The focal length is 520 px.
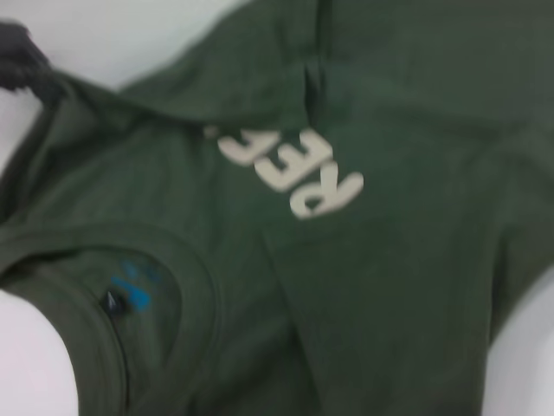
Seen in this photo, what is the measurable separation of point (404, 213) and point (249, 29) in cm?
21.4

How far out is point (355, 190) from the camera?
0.353m

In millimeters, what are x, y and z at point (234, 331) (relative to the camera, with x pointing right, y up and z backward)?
(-28, -70, -302)

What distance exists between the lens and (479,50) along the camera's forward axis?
0.421 metres

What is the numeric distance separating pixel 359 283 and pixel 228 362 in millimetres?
87

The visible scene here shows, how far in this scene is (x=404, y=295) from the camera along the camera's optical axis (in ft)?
0.971

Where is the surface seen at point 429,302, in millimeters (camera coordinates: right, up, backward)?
(81, -51, -291)

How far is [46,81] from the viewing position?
1.401 feet

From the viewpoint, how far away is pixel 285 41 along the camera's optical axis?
17.20 inches

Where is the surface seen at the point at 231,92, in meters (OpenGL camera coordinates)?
(-0.042, 0.098, -0.437)

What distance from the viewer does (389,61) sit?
43.1cm

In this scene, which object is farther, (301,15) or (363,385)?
(301,15)

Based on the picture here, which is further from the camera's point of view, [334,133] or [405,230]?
[334,133]

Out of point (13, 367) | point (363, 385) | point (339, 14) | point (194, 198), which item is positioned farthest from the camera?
point (339, 14)

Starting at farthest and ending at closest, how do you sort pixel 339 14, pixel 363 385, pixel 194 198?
pixel 339 14, pixel 194 198, pixel 363 385

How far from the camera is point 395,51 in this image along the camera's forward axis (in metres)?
0.439

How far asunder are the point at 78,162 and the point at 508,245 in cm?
31.3

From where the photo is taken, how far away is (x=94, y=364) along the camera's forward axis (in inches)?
11.97

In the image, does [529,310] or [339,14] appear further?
[339,14]

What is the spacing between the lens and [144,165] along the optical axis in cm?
40.3

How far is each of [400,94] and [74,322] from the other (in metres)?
0.278

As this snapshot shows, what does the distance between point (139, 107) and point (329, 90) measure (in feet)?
0.501

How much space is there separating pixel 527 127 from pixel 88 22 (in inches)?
17.71
